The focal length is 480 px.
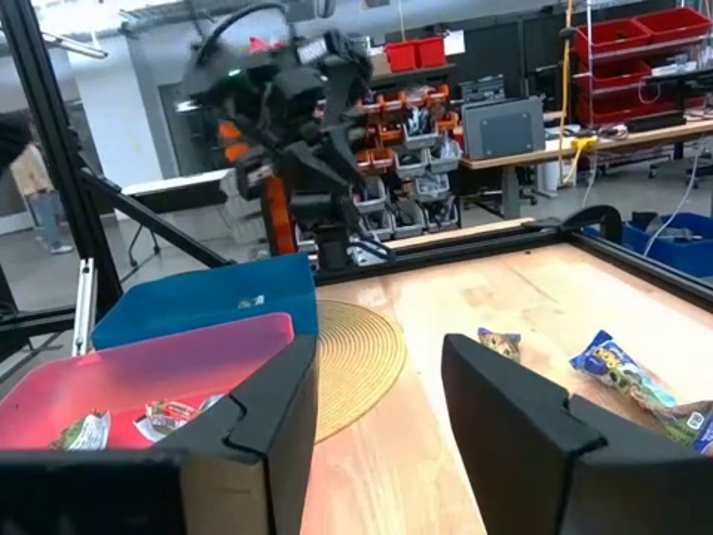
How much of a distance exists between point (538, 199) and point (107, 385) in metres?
2.764

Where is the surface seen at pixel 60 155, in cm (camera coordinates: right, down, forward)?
(-41.2, -15.6, 64.6)

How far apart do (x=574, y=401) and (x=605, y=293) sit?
1.758 ft

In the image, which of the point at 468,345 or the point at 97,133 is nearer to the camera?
the point at 468,345

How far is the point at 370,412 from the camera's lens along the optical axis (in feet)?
1.347

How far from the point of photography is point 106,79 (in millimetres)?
3942

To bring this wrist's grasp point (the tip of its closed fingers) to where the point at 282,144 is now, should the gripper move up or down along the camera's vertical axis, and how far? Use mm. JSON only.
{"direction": "up", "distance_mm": 152}

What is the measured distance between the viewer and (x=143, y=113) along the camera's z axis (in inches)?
158.86

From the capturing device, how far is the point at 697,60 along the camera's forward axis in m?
2.732

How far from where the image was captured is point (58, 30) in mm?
3786

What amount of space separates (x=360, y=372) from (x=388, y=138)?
6.266 ft

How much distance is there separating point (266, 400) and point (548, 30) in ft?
12.330

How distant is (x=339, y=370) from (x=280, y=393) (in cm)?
42.2

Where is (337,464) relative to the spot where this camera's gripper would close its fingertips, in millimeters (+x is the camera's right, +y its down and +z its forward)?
(-19, 127, 246)

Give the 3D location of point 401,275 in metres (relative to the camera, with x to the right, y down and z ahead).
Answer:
(0.066, 0.012, 0.717)

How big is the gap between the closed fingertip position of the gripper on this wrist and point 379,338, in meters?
0.436

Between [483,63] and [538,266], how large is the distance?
9.816 feet

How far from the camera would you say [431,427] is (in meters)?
0.379

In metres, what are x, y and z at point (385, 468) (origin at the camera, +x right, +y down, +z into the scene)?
(0.020, 0.144, 0.343)

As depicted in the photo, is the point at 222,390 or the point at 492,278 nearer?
the point at 222,390

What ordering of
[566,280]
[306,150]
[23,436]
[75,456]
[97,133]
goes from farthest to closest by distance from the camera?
[97,133] → [566,280] → [306,150] → [23,436] → [75,456]

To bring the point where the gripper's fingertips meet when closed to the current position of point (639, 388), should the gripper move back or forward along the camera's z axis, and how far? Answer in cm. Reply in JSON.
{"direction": "forward", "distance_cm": 24.5}

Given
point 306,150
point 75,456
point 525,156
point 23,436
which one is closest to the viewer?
point 75,456

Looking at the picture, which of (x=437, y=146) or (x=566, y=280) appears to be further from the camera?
(x=437, y=146)

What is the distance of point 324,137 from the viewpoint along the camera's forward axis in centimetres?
53.9

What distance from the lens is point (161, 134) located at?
4.101 metres

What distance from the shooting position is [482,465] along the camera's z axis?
0.086 m
